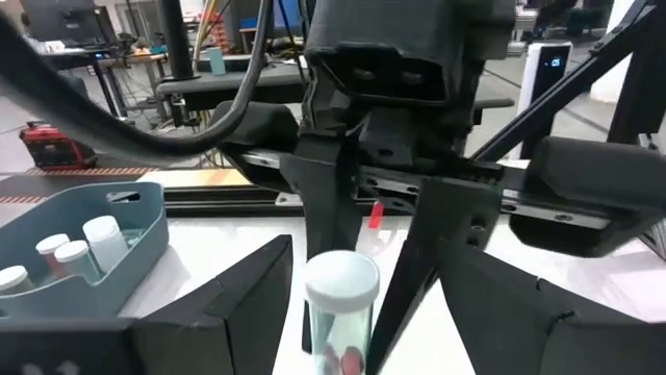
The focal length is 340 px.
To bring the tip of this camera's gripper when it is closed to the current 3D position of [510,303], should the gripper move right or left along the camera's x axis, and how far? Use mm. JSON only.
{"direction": "right", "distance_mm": 26}

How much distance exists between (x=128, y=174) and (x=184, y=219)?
2.852m

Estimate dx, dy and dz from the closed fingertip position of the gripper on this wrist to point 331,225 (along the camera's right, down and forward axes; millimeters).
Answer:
(-12, -4, 33)

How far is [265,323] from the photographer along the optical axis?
78 mm

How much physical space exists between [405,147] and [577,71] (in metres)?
0.354

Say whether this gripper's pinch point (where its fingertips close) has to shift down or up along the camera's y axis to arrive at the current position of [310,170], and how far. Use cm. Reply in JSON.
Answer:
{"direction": "up", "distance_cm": 2.8}

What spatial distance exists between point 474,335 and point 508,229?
370 mm

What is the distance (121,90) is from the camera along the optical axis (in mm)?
3923

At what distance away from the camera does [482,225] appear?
0.413ft

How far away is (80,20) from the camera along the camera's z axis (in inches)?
127.13

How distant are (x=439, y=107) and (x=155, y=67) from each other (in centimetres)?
494.0

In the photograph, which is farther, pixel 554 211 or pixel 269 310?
pixel 554 211

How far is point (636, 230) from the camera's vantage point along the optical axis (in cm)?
11.6

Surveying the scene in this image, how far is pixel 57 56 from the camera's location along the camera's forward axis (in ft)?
10.402

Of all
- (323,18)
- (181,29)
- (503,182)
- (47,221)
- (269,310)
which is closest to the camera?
(269,310)

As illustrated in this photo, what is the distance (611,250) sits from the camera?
134 mm

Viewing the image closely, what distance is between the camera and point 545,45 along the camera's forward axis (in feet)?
4.450

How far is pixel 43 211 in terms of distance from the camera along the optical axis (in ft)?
1.309

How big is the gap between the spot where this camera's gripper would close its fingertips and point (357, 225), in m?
0.059

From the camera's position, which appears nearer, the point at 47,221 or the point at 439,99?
the point at 439,99

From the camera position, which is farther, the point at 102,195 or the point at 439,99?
the point at 102,195

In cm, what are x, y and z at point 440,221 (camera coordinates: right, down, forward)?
(3.9, 1.1, 12.5)

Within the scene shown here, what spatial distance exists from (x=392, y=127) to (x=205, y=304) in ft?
0.314

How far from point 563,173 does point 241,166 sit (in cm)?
14.9

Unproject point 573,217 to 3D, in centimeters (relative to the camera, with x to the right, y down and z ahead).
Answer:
(8.9, 1.0, 12.5)

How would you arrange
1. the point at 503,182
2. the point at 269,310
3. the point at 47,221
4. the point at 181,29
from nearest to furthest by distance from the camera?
the point at 269,310, the point at 503,182, the point at 47,221, the point at 181,29

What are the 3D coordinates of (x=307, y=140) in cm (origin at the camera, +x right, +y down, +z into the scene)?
(-1.3, -2.2, 15.0)
